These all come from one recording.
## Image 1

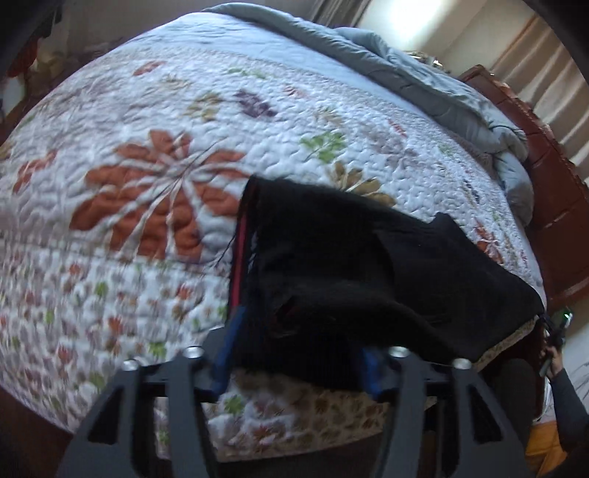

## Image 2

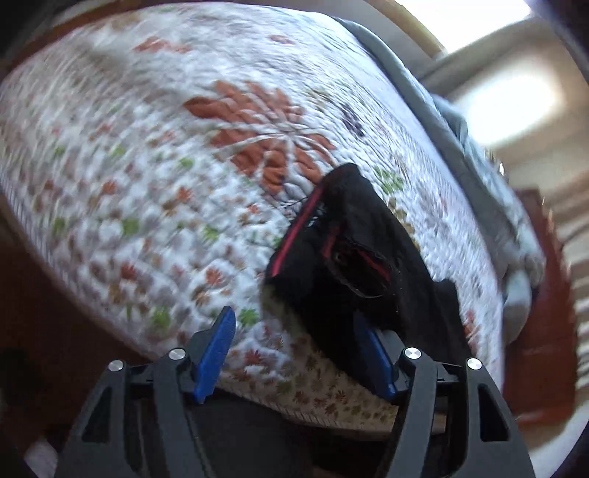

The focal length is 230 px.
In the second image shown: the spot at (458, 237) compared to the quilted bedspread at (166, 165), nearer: The quilted bedspread at (166, 165).
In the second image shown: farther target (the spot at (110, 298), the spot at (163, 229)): The spot at (163, 229).
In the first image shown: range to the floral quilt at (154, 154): 18 cm.
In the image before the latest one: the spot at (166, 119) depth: 21 cm.
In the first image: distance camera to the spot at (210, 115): 24 cm.
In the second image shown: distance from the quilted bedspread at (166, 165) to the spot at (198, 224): 5 cm.
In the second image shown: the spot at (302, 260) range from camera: 18 cm.
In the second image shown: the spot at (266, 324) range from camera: 16 cm.
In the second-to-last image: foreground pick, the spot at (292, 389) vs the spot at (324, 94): The spot at (292, 389).
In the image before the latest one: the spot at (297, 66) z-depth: 52 cm.
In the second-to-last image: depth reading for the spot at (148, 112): 21 cm.
